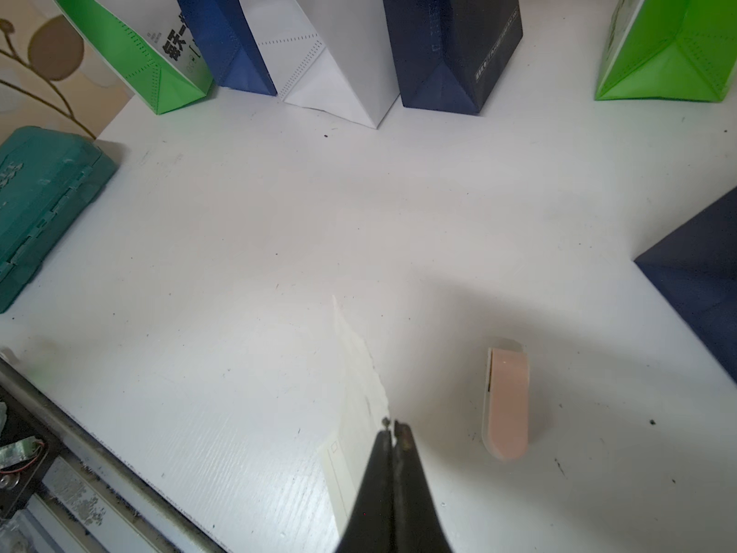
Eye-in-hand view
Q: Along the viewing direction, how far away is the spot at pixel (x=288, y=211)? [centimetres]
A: 36.1 cm.
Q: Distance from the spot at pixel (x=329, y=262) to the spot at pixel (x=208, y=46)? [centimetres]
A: 34.8 cm.
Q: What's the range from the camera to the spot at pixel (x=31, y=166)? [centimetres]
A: 45.9 cm.
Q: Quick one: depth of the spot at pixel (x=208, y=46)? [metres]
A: 0.430 m.
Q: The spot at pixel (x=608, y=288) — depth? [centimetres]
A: 22.8 cm.
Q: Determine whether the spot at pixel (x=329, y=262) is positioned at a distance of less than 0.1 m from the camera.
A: Nope.
